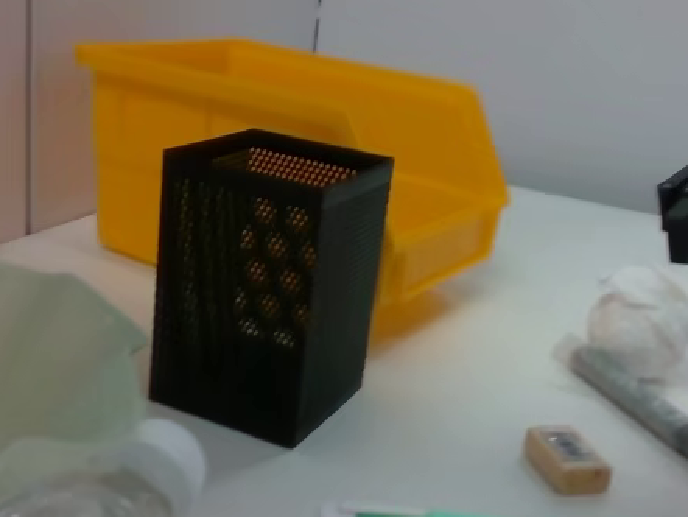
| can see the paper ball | Yes |
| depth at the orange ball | No orange ball in view |
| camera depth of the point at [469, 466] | 15.2 inches |
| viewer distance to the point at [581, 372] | 18.8 inches |
